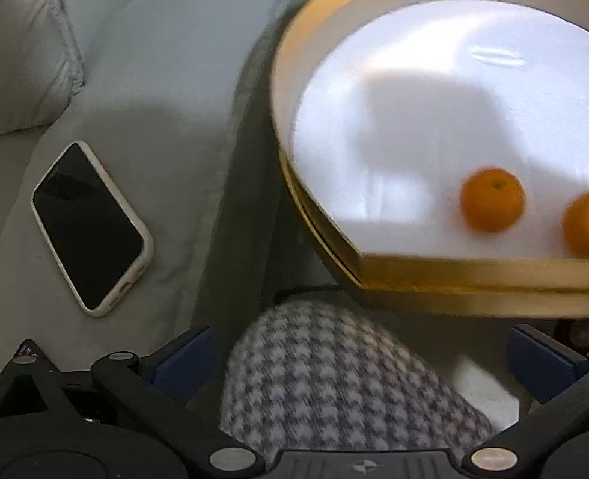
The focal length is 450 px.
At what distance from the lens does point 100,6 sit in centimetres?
53.8

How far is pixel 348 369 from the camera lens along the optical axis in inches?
9.14

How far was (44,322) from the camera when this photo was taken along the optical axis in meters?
0.34

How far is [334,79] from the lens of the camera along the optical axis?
0.36 meters

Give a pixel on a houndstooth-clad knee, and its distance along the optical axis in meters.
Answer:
(342, 376), 0.228 meters

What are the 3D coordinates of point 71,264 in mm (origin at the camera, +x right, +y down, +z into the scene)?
(-186, 22, 338)

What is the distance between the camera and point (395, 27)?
37.9cm

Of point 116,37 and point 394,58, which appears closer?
point 394,58

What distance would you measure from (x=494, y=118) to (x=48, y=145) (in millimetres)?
448

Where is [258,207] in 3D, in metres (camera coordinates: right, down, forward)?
(-0.031, -0.027, 0.383)

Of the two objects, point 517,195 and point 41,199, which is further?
point 41,199

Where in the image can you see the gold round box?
(295, 51)

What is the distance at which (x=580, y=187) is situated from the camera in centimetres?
28.2

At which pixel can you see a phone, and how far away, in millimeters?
[89, 227], 344 millimeters

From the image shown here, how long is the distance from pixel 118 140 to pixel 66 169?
5.8 centimetres

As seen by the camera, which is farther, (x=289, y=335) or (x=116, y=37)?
(x=116, y=37)

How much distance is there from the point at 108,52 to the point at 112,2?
0.559ft

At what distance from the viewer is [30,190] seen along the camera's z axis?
15.72 inches

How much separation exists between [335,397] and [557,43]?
37.2 cm

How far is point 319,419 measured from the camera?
0.697 feet
